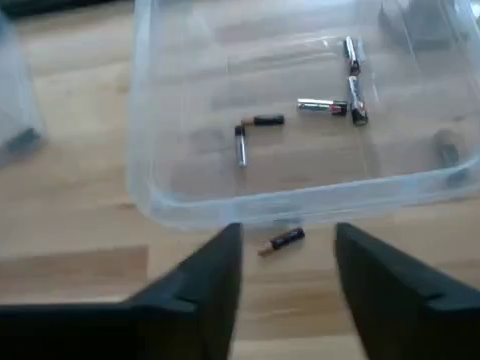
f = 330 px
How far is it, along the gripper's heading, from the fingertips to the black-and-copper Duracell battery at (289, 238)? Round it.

About 16cm

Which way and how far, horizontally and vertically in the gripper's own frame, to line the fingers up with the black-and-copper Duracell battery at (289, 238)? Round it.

Right 1cm, down 10cm

